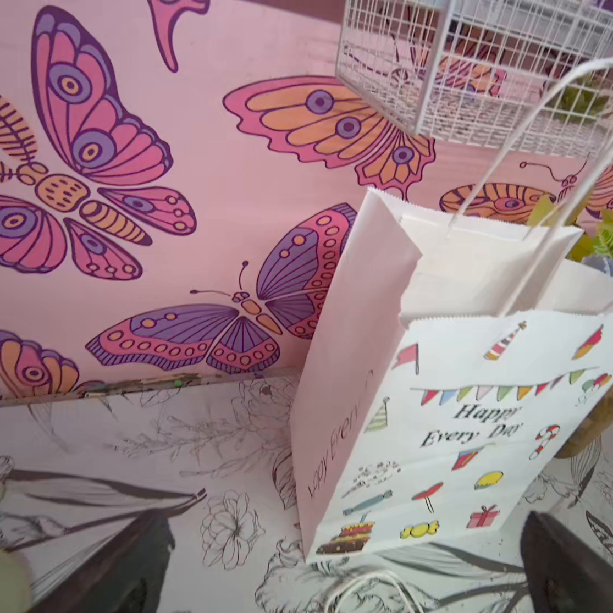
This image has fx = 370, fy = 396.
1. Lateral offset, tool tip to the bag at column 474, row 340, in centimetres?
6.5 centimetres right.
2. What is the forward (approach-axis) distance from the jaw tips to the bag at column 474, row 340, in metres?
0.106 metres.
